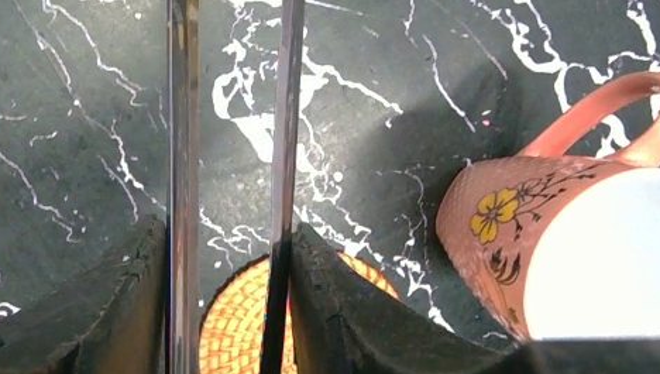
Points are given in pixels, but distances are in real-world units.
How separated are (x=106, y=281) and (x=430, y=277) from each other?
9.56 inches

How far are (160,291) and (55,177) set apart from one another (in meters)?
0.159

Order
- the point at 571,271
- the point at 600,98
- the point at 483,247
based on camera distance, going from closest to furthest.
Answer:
the point at 571,271
the point at 483,247
the point at 600,98

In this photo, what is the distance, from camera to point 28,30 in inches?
9.76

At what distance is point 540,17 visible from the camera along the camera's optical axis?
309mm

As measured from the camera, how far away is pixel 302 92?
285 millimetres

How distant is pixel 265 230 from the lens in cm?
29.5

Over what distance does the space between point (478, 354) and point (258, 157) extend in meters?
0.216

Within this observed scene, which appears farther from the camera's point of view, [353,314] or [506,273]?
[506,273]

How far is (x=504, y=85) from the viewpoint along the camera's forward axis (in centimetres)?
31.1

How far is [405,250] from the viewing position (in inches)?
12.46

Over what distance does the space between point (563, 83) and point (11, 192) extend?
27.0 centimetres

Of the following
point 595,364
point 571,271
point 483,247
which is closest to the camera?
point 595,364

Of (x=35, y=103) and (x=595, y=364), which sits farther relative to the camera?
(x=35, y=103)

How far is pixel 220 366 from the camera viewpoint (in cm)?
29.9

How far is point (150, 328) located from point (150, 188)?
0.165 meters

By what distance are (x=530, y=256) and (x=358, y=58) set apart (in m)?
0.123

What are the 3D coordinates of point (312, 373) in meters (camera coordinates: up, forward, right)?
(-0.033, 0.109, -0.003)

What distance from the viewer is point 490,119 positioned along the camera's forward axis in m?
0.313

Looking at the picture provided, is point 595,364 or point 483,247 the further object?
point 483,247

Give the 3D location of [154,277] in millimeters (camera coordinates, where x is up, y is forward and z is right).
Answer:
(-19, 125, -37)

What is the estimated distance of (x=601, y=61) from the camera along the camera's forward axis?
0.322 m

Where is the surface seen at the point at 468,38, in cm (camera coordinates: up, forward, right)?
(7.1, 30.2, 6.5)
